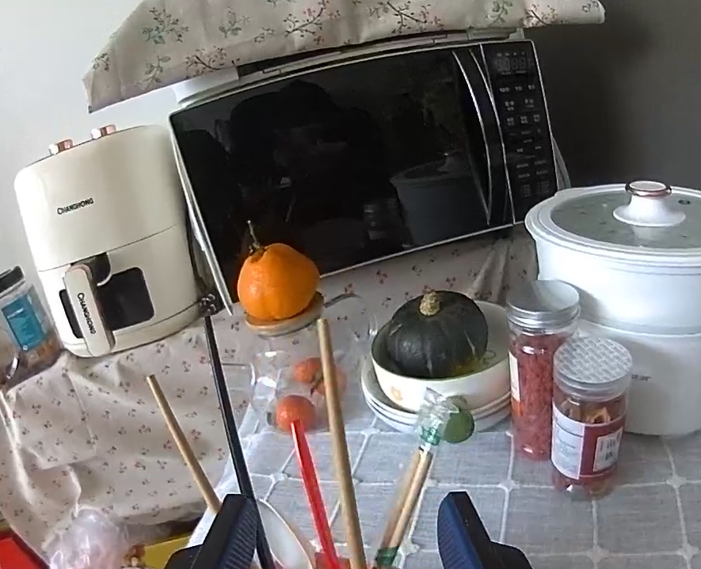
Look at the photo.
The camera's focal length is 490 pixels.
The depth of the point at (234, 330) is 622 millimeters.
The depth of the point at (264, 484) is 429 millimeters.
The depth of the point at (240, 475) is 225 millimeters.
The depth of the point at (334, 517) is 373 millimeters.
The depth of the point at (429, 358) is 429 millimeters.
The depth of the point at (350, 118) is 532 millimeters.
